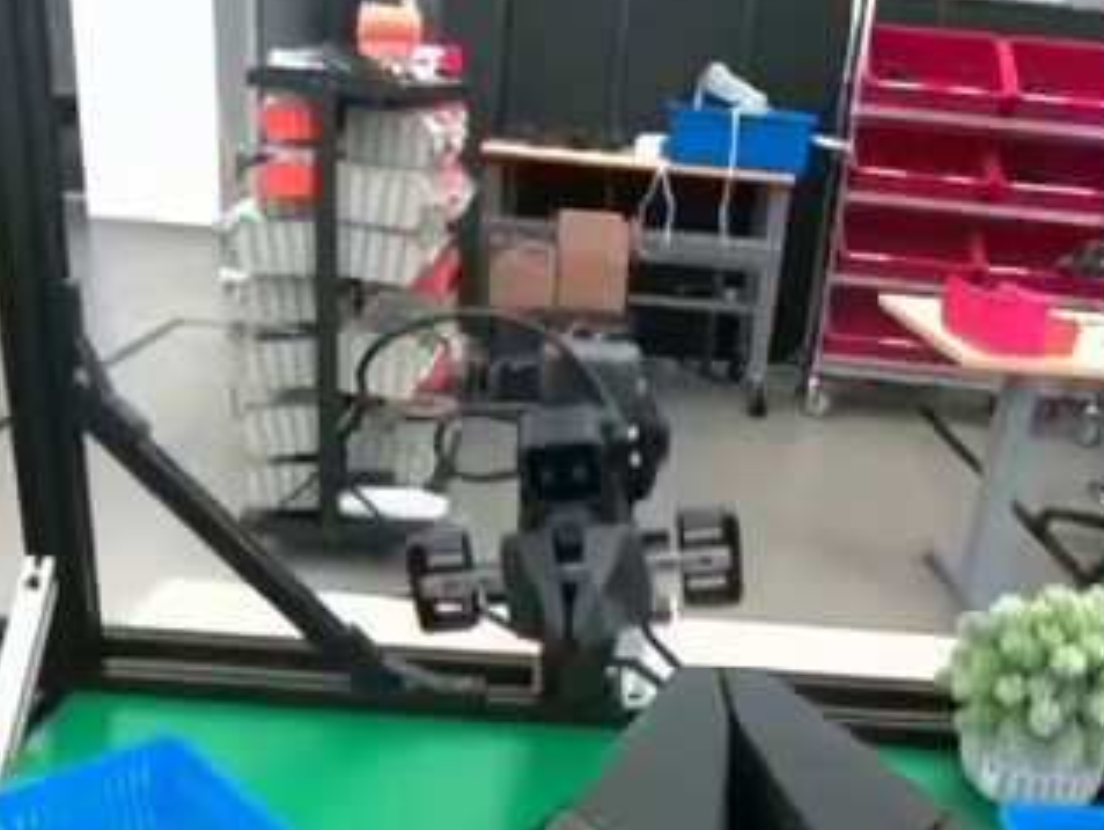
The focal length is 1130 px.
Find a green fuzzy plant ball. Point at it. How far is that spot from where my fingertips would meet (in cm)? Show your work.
Where the fingertips would meet: at (716, 715), depth ~ 10.9 cm
Green fuzzy plant ball: at (1060, 675), depth ~ 69.7 cm
Forward = object depth - fingertip depth = 69.7 - 10.9 = 58.8 cm
Right of the fingertips ~ 27.1 cm
Down from the fingertips ~ 7.6 cm
Distance = sqrt(forward**2 + right**2 + down**2) = sqrt(58.8**2 + 27.1**2 + 7.6**2) = 65.2 cm
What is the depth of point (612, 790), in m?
0.077
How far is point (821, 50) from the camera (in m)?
4.475
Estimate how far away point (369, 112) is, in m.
2.714
